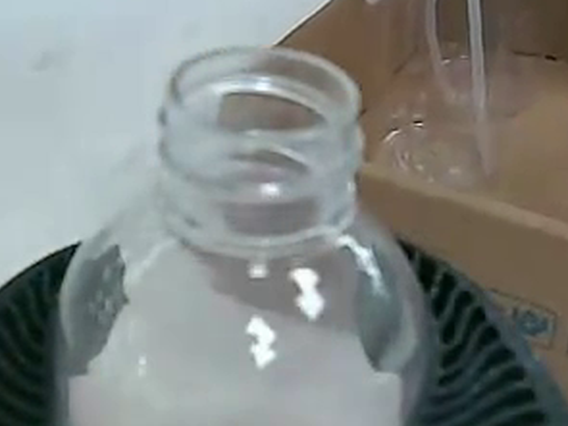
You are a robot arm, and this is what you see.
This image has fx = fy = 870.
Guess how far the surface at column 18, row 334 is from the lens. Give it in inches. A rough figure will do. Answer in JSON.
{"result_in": 4}

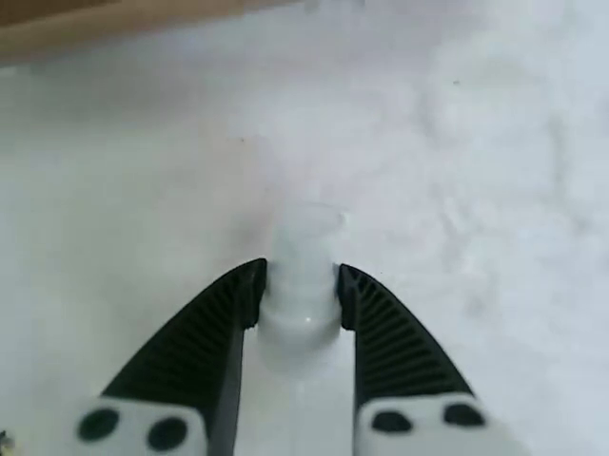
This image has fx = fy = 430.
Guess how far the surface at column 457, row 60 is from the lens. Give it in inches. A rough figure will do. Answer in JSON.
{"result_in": 5}

